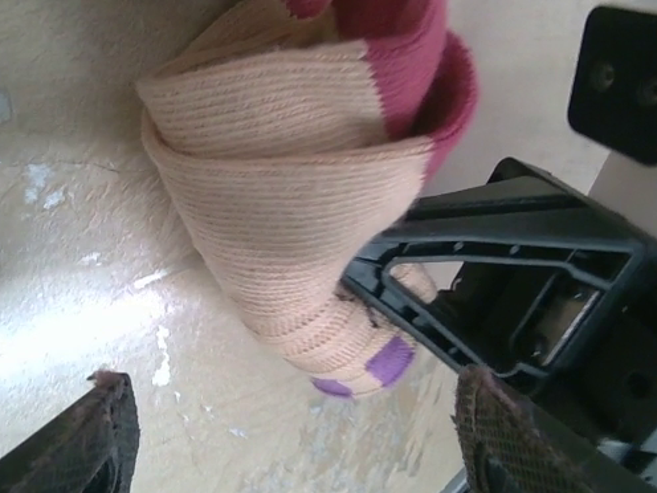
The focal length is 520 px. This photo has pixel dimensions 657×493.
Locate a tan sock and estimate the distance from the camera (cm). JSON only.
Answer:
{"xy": [281, 179], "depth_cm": 9.8}

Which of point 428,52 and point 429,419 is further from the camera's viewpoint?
point 429,419

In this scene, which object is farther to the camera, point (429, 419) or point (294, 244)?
point (429, 419)

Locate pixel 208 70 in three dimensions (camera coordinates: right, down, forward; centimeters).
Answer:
(-2.2, -3.2, 9.0)

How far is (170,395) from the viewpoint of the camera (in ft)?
0.504

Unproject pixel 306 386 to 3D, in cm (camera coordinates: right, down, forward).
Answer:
(-0.9, 5.4, 20.3)

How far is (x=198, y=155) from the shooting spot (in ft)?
0.329

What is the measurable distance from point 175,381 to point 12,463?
0.302ft

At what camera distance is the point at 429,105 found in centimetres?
10.3

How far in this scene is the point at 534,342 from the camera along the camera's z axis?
0.162 metres

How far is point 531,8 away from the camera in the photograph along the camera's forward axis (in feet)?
0.862

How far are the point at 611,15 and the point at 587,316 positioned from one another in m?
0.088

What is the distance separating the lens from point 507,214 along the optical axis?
15.3 centimetres

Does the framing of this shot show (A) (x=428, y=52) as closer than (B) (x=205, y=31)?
Yes

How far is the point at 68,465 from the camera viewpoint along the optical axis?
0.069 meters

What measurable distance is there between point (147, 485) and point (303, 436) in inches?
2.77

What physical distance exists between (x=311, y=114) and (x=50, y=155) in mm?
61

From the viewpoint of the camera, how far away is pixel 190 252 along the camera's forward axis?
145 millimetres
